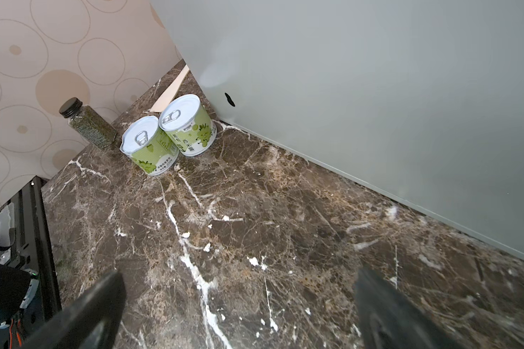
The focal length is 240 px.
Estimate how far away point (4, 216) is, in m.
0.518
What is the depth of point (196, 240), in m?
0.302
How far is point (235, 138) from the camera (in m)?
0.384
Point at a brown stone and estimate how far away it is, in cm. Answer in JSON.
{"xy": [267, 222], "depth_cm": 27.9}
